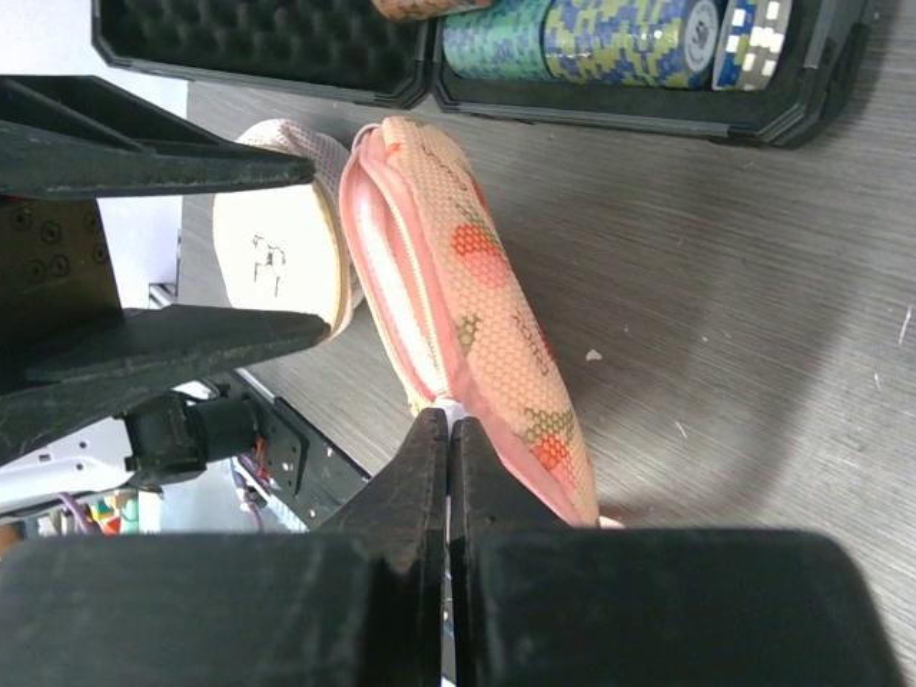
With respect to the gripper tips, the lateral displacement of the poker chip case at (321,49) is 8.3 centimeters to the left.
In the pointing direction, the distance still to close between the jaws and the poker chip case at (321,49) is 30.3 centimeters.
